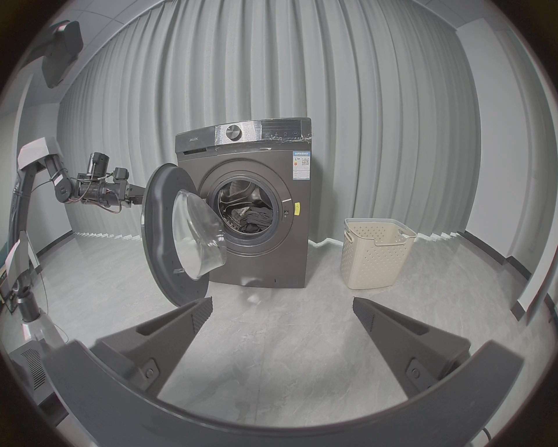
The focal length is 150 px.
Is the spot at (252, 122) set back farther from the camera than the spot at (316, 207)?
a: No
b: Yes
a
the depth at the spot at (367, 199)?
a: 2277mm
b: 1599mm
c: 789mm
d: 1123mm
d
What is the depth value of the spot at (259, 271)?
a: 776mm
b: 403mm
a
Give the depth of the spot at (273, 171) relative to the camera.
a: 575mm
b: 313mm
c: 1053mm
a
